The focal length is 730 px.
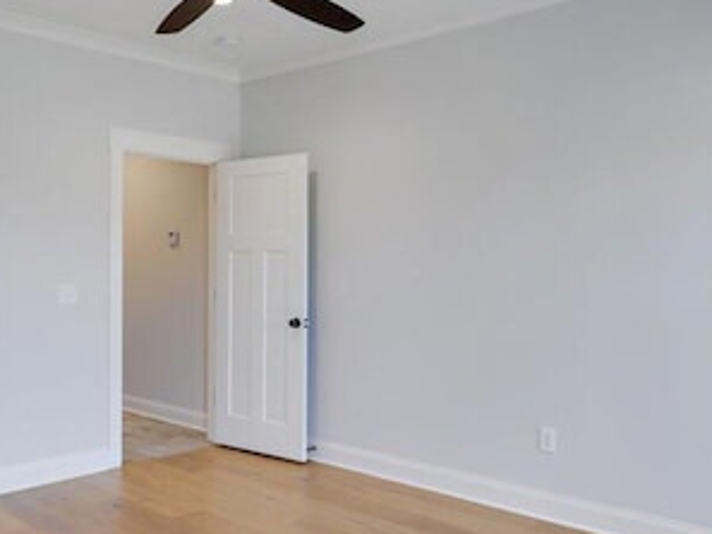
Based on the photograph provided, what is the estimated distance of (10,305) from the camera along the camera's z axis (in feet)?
13.5

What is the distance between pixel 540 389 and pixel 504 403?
234mm

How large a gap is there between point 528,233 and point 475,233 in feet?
1.06

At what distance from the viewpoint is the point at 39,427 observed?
167 inches

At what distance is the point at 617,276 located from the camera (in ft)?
12.3

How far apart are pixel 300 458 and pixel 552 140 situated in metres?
2.55

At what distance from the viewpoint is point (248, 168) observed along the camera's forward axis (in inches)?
202

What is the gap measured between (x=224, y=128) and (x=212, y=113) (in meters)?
0.14

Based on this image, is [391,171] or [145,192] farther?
[145,192]

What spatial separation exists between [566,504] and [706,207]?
164 centimetres

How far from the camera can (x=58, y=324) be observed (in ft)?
14.3

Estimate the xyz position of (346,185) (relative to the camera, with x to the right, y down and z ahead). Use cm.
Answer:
(-8, -53, 486)

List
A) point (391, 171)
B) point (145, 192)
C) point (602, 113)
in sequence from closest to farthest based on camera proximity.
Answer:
point (602, 113) → point (391, 171) → point (145, 192)

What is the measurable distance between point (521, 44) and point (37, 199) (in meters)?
2.92

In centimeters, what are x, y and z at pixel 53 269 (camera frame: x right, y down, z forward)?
(-186, 2, 433)

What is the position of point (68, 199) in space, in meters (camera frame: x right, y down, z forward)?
(-1.79, -0.41, 4.40)

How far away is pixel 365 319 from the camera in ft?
15.5

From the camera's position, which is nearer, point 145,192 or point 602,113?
point 602,113

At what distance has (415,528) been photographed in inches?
146

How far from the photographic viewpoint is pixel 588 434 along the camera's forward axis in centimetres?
379

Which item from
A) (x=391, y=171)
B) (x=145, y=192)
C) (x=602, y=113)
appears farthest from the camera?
(x=145, y=192)

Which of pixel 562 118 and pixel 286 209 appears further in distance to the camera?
pixel 286 209

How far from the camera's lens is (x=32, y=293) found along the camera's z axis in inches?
166
